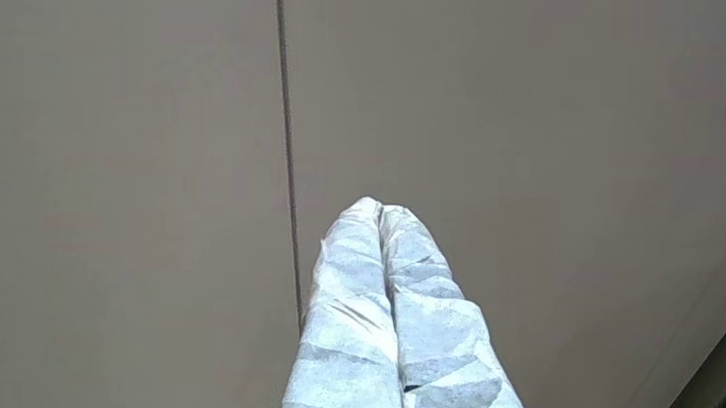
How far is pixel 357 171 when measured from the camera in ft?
1.669

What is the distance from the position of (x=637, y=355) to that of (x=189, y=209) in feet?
1.800

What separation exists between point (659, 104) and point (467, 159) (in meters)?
0.154

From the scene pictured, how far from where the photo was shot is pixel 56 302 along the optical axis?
0.617m

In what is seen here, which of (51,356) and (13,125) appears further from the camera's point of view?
(51,356)

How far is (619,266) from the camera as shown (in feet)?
1.965

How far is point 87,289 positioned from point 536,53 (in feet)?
1.646

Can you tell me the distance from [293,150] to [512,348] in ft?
1.242

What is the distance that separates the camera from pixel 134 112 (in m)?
0.463

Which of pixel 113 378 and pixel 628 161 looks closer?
pixel 628 161

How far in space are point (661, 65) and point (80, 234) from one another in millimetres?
529

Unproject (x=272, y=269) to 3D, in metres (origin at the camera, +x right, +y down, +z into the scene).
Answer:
(-0.094, 0.068, 0.584)

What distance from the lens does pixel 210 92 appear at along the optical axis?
45.4 cm

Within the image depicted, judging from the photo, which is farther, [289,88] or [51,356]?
[51,356]

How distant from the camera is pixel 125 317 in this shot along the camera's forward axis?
635 millimetres

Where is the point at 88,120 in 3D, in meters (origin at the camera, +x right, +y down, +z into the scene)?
(-0.226, -0.068, 0.467)

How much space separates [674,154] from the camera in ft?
1.681

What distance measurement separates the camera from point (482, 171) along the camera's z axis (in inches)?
20.41

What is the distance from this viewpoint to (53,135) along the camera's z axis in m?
0.475

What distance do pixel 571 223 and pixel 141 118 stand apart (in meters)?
0.401

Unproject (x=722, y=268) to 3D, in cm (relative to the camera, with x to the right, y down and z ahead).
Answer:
(36.9, 6.8, 60.7)
